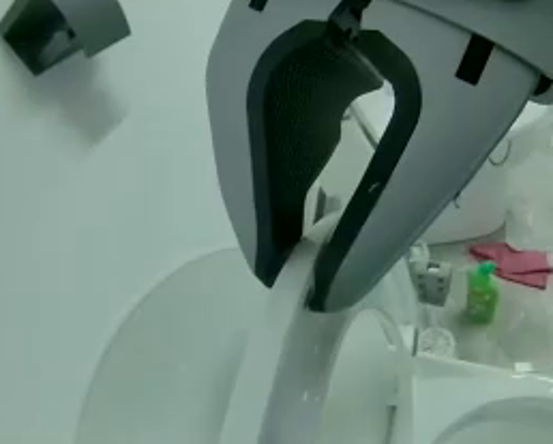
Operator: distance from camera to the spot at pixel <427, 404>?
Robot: 39.5 cm
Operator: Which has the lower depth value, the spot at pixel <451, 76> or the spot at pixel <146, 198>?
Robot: The spot at pixel <451, 76>
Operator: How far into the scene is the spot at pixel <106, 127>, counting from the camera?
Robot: 53.4 cm
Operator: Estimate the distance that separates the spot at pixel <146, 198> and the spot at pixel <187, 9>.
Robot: 59.9 cm
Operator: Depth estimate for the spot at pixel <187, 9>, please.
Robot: 83.2 cm
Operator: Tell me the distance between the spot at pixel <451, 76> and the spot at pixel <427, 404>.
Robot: 46.0 cm
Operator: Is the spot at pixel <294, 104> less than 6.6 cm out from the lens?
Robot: Nope
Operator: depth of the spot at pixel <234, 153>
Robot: 12.6 cm
